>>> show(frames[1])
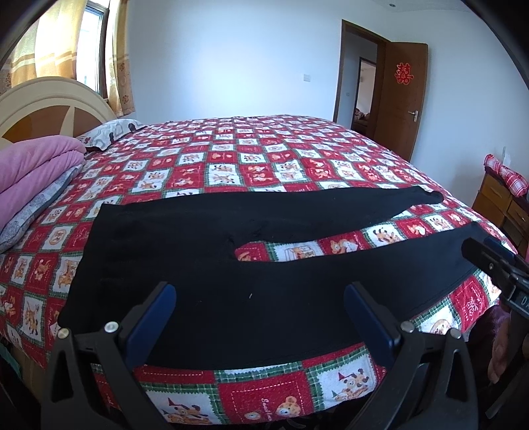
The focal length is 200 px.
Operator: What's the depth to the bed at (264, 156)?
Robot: ~65.0 cm
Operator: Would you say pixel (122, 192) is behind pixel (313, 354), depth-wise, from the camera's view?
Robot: yes
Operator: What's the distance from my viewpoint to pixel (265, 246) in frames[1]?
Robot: ~30.2 cm
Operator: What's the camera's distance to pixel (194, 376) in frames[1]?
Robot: ~16.3 cm
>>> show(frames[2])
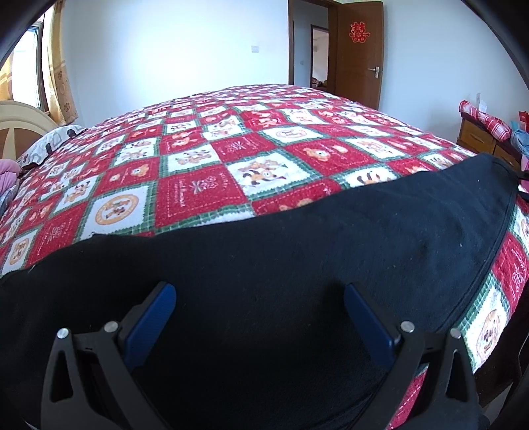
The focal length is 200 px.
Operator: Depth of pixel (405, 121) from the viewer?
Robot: ~162.6 cm
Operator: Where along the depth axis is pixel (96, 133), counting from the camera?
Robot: ~59.4 cm
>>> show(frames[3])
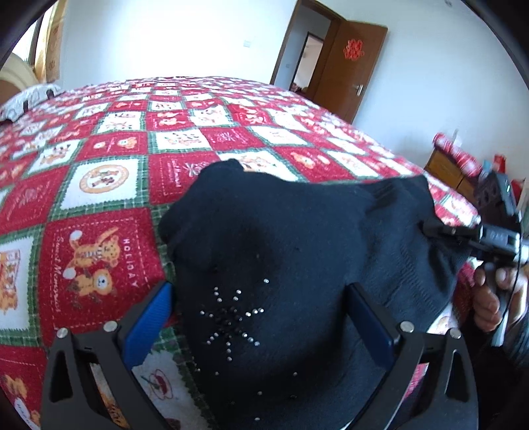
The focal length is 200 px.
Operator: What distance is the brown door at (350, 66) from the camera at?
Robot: ~182.3 cm
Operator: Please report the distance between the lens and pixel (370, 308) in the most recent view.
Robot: ~7.8 cm
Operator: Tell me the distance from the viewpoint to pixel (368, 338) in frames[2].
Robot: ~7.1 cm
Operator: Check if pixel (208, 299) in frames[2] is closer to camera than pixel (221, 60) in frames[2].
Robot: yes
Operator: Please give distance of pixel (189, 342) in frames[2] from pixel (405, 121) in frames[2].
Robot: ~262.1 cm
